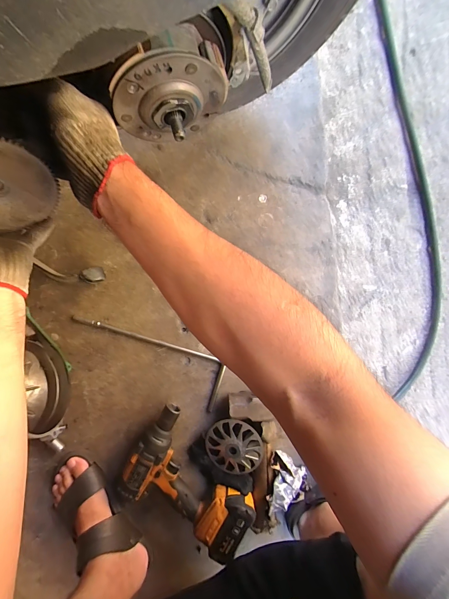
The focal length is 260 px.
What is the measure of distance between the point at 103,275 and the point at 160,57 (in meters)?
0.371

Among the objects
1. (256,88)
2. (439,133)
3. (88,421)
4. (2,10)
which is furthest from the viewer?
(439,133)

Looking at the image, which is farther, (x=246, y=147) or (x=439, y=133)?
(x=439, y=133)

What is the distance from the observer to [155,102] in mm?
242

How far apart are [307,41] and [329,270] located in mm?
355

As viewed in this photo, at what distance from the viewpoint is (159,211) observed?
21.3 cm

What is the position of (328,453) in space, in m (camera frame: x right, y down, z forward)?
(0.063, 0.093, 0.158)

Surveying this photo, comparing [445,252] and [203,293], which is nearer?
[203,293]

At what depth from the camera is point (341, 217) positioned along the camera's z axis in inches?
21.57

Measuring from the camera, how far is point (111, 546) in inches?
17.39

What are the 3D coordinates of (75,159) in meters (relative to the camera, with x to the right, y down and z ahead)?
(-0.123, -0.116, 0.217)

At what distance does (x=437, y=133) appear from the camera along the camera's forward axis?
58.7 centimetres

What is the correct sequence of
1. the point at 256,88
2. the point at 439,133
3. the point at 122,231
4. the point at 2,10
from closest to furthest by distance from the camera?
the point at 2,10
the point at 122,231
the point at 256,88
the point at 439,133

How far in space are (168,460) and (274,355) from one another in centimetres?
40.5

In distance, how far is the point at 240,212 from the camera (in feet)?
1.698

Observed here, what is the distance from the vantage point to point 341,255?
0.542 m

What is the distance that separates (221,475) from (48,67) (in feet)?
1.904

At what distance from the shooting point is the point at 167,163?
20.51 inches

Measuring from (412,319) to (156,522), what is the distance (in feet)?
2.228

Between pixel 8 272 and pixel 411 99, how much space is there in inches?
31.87

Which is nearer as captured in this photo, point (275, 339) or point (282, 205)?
point (275, 339)

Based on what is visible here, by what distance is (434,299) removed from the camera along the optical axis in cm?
57.4

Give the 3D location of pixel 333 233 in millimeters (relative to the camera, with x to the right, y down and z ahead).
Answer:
(223, -136, 538)
